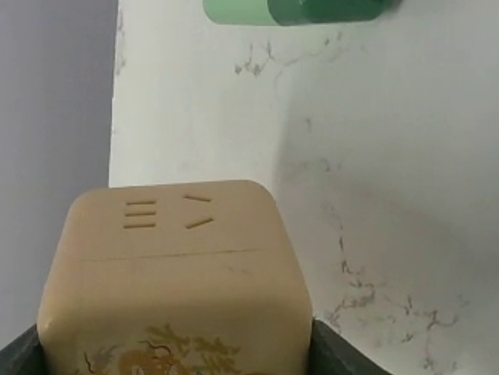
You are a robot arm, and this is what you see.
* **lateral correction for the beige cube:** Left: 0.1cm.
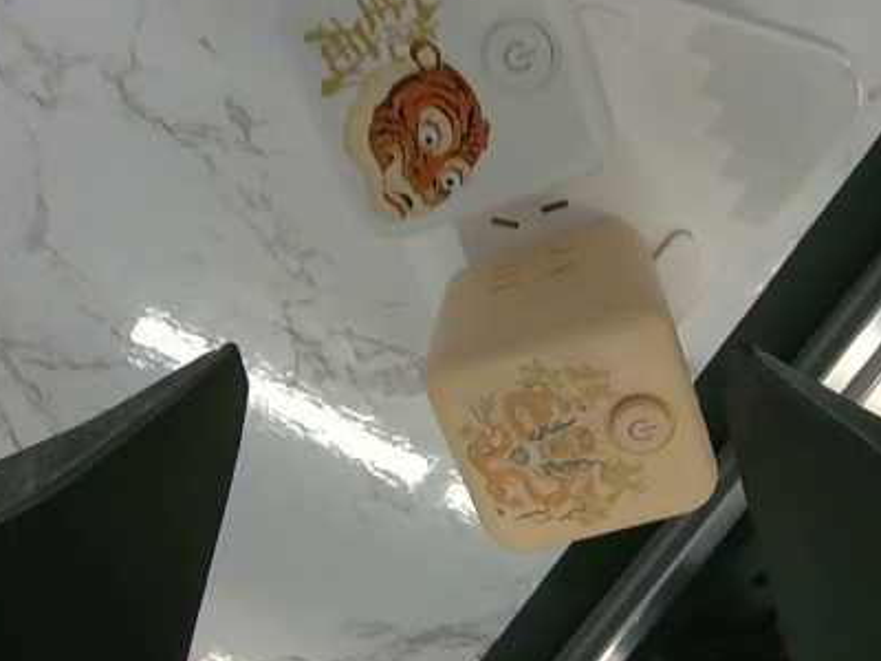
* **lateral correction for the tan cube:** Right: 1.8cm.
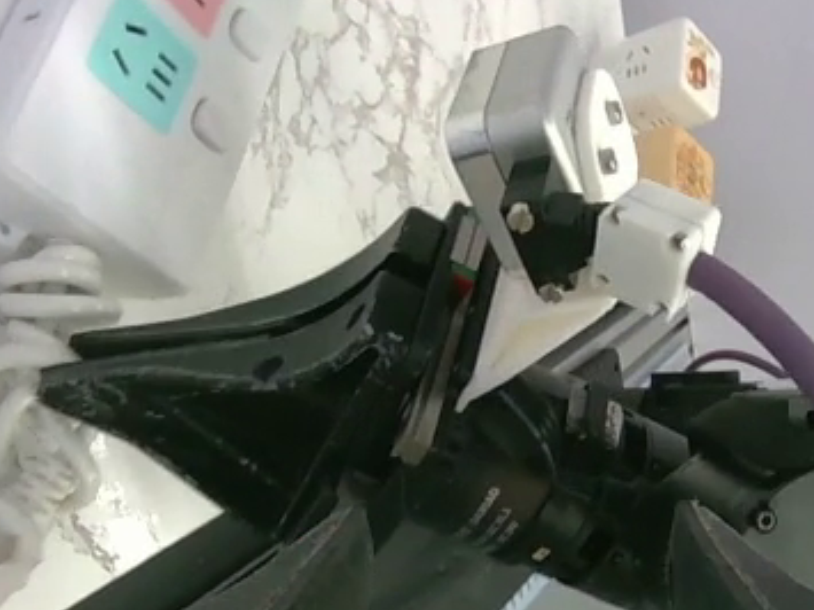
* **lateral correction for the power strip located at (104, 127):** Left: 12.7cm.
